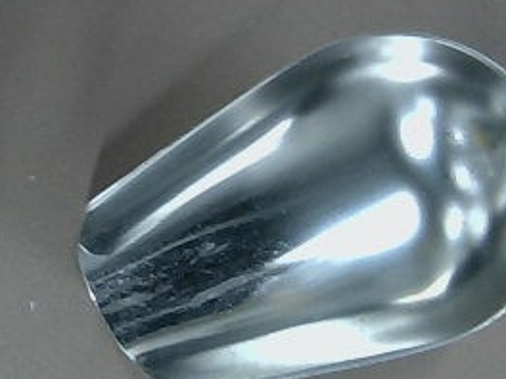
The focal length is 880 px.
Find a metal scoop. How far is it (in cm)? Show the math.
Position in the image: (328, 215)
Opposite edges: (386, 35), (454, 340)
Apparent size = √((454 − 386)² + (340 − 35)²) = 312 px
Real size ≈ 9.6 cm
Depth = focal length × real size / apparent size = 880 × 9.6 / 312 = 27.1 cm
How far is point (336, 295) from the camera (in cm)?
28.5
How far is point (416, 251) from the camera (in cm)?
28.2
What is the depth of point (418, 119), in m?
0.28
